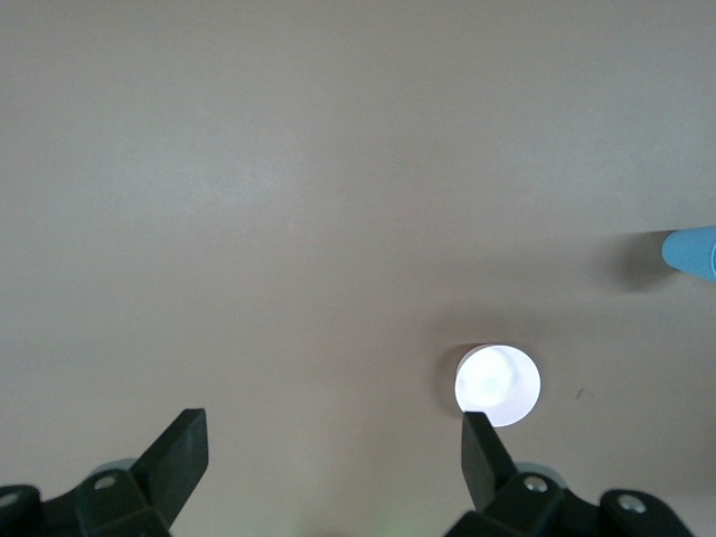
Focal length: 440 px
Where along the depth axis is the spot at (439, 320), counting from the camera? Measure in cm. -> 62.6cm or so.
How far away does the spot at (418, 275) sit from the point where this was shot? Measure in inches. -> The spot at (418, 275) sits about 24.3in away.
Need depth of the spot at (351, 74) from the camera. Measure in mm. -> It's about 580mm away.
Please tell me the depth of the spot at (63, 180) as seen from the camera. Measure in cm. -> Estimated at 59.9cm.
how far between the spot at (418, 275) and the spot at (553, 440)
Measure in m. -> Straight line: 0.326m.
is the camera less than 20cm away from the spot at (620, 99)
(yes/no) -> no
